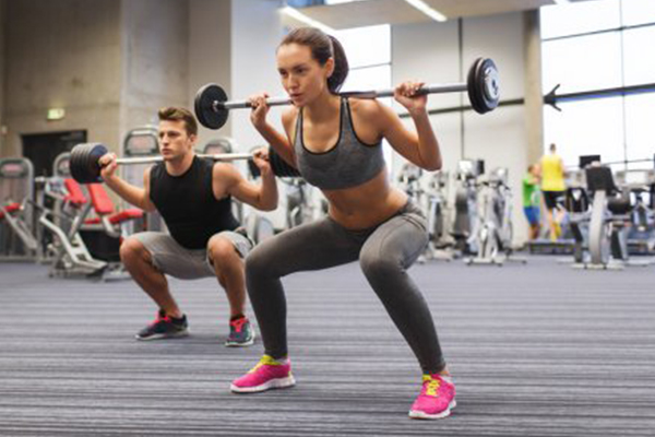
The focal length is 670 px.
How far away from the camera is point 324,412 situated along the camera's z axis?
60.8 inches

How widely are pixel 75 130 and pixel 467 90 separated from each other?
8770mm

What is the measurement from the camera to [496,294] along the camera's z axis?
4148mm

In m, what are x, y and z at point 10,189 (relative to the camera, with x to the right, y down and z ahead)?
(-4.00, -0.36, 8.43)

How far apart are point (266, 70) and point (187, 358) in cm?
827

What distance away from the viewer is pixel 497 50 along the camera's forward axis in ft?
39.0

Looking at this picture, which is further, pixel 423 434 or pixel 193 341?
pixel 193 341

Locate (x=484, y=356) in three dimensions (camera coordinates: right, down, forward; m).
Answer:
(0.52, 0.46, 2.21)

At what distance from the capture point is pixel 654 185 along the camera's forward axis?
649 cm

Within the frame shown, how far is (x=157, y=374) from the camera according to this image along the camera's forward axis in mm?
2000

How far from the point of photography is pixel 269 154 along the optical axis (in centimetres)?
205

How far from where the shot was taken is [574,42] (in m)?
11.1

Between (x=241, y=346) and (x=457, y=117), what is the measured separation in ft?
33.8

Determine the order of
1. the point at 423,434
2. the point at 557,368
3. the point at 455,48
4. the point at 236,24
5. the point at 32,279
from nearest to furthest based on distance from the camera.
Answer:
the point at 423,434 < the point at 557,368 < the point at 32,279 < the point at 236,24 < the point at 455,48

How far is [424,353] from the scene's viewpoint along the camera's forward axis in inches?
61.6

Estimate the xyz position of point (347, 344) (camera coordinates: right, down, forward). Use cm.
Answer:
(7, 46, 246)

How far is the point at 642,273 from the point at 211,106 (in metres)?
4.79

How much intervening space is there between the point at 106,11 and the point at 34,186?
258 cm

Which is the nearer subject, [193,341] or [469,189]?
[193,341]

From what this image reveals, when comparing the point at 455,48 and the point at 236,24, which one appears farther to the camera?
the point at 455,48

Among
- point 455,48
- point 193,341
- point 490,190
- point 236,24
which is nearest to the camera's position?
point 193,341

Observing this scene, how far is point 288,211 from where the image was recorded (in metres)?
8.44

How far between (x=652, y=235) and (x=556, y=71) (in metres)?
3.83
